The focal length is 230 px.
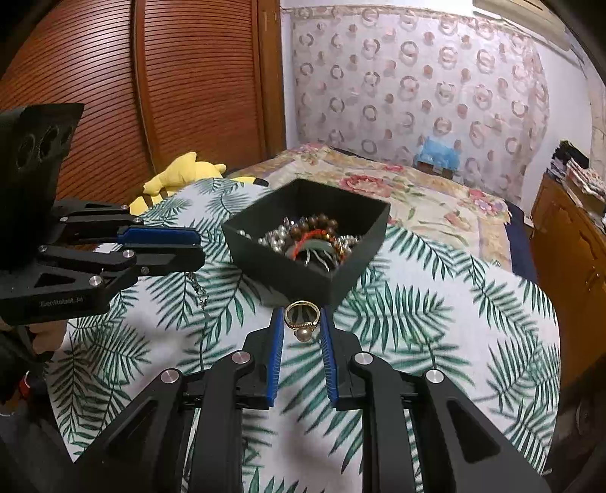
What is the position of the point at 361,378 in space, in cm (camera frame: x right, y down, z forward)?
(2.1, 4.3, 7.2)

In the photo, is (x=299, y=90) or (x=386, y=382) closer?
(x=386, y=382)

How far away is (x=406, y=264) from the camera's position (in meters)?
0.244

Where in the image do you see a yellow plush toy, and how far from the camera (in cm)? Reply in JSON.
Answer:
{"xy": [182, 175], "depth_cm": 64.9}

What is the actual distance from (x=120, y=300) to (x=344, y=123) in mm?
2157

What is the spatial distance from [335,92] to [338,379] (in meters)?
2.247

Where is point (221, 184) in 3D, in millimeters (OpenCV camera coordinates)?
(-163, -145, 438)

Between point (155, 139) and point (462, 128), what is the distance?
204.0 centimetres

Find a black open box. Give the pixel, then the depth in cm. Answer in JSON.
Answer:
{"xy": [265, 262], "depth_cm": 20.7}

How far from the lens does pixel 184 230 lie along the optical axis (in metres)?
0.145

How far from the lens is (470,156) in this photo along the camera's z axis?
139.4cm

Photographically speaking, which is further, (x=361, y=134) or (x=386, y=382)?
(x=361, y=134)

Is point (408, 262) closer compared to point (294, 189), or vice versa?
point (408, 262)

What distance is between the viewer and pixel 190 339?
18.9 centimetres

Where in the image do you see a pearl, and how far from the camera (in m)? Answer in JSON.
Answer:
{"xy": [301, 319], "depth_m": 0.126}

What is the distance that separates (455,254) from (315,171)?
105.5cm

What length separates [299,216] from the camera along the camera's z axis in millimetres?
313

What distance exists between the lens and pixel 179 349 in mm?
180

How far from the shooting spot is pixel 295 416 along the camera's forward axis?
139 mm

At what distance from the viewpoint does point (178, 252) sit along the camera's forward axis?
0.127 meters
